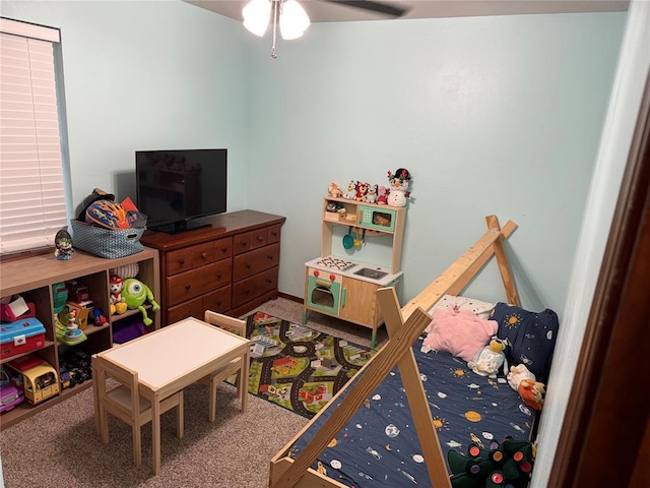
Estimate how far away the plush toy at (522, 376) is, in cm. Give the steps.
Endpoints: (510, 386), (533, 374)
Actual span ≈ 14.8 cm
Span in the image = √((533 - 510)² + (386 - 374)²) = 26 px
Focal length ≈ 430 px
Depth = focal length · actual span / span in the image = 430 · 14.8 / 26 = 244.8 cm
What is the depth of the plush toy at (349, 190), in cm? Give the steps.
Endpoints: (354, 180), (348, 199)
Actual span ≈ 16.6 cm
Span in the image = √((354 - 348)² + (199 - 180)²) = 20 px
Depth = focal length · actual span / span in the image = 430 · 16.6 / 20 = 356.9 cm
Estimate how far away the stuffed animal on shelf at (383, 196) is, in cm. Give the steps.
Endpoints: (383, 185), (381, 204)
Actual span ≈ 15.9 cm
Span in the image = √((383 - 381)² + (204 - 185)²) = 19 px
Depth = focal length · actual span / span in the image = 430 · 15.9 / 19 = 359.8 cm
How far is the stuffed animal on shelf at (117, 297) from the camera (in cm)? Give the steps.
Endpoints: (117, 275), (118, 315)
Actual span ≈ 25.8 cm
Span in the image = √((118 - 117)² + (315 - 275)²) = 40 px
Depth = focal length · actual span / span in the image = 430 · 25.8 / 40 = 277.4 cm
